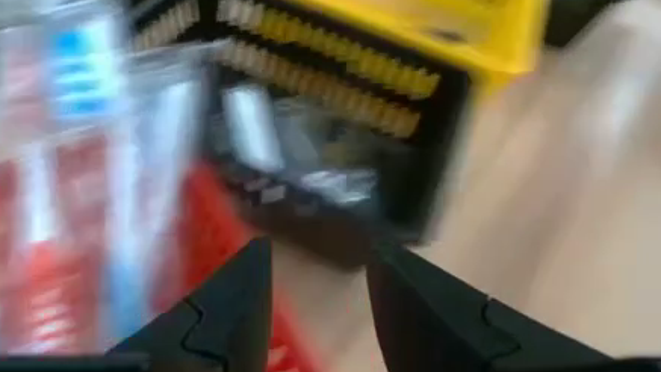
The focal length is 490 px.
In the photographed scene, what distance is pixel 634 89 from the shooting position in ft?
1.161

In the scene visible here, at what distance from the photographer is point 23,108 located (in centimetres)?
12.5

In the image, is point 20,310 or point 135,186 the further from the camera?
point 135,186

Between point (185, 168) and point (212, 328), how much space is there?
0.101 metres

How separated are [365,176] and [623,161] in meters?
0.165

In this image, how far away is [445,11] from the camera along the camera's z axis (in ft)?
1.096

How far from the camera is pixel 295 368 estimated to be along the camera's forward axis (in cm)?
13.3

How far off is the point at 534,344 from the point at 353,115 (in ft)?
0.696

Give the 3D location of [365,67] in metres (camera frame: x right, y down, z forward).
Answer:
(0.017, -0.060, 0.250)

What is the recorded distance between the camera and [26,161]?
125 millimetres

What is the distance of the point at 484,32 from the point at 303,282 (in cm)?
21.8

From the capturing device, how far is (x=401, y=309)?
86mm

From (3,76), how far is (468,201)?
209mm

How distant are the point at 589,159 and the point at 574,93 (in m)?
0.062

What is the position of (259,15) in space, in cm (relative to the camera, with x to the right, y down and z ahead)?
(-3.8, -8.9, 25.2)

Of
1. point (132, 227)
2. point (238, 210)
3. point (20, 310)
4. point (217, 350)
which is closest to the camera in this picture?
point (217, 350)

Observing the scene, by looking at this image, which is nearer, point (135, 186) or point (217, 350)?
point (217, 350)

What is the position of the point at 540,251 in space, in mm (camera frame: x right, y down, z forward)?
(100, 31, 246)

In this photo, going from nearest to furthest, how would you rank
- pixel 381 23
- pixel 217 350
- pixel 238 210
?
pixel 217 350
pixel 238 210
pixel 381 23

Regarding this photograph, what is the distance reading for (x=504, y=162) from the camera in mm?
281

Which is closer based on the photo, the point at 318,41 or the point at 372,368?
the point at 372,368

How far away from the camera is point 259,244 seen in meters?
0.101

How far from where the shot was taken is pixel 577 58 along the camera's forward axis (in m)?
0.366
